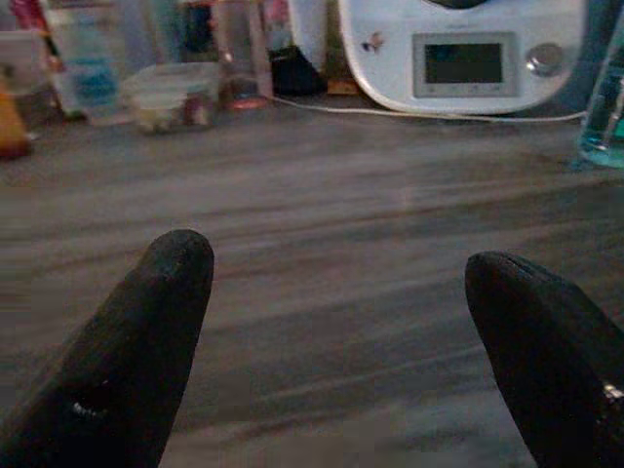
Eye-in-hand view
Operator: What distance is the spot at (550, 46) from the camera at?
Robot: I'd estimate 0.436 m.
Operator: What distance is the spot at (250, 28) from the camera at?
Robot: I'd estimate 0.530 m.
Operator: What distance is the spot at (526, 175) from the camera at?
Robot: I'd estimate 0.329 m.
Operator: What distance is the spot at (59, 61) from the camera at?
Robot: I'd estimate 0.505 m.
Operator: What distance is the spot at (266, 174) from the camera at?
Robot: I'd estimate 0.358 m.
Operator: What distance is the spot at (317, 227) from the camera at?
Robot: I'd estimate 0.279 m.
